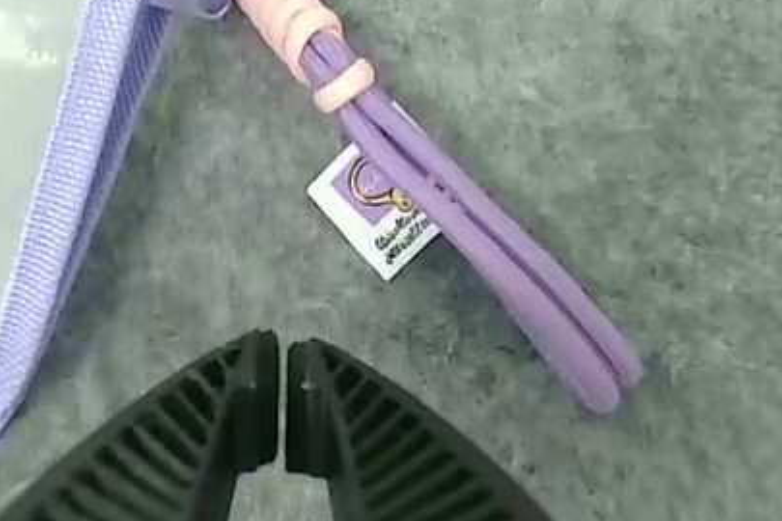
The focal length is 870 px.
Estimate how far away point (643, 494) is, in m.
0.183
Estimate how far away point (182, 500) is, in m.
0.096
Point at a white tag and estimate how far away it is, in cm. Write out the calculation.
Pixel: (383, 220)
Opposite edges: (326, 168), (414, 257)
Span in pixels = √((414 − 326)² + (257 − 168)²) = 125 px
Physical span ≈ 2.9 cm
Depth = focal length × physical span / span in pixels = 870 × 2.9 / 125 = 20.2 cm
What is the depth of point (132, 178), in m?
0.201
